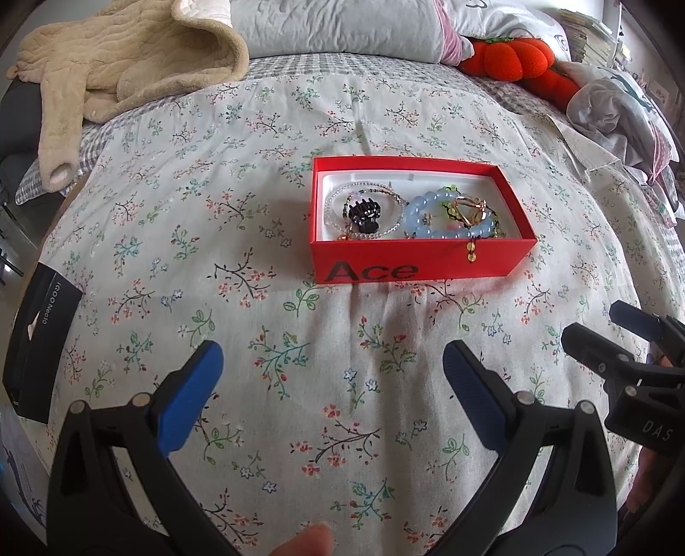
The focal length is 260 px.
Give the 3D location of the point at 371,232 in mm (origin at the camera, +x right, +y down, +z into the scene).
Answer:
(30, -28, 192)

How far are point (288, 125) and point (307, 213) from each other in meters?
0.204

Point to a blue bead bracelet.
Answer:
[422,213]

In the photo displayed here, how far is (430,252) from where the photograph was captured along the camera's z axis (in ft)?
0.566

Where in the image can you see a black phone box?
(41,337)

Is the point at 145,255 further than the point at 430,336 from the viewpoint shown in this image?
Yes

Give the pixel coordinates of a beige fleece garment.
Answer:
(128,64)

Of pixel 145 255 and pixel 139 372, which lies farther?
pixel 145 255

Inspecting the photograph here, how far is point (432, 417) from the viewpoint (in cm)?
14.9

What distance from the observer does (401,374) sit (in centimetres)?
17.1

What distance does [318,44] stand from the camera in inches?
19.18

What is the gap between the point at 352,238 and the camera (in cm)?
19.0

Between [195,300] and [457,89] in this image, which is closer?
[195,300]

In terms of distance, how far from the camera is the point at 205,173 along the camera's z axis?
288mm

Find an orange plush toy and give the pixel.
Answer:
(509,56)

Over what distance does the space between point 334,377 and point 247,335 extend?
0.240ft

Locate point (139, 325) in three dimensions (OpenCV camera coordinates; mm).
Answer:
(-169, 49, 185)

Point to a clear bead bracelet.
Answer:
(332, 210)

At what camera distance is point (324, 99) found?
0.355 metres

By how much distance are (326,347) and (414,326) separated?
67 mm

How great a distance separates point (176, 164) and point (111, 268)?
17.6 cm

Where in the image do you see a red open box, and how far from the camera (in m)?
(422, 267), 0.190 m

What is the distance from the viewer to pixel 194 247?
22.9 centimetres
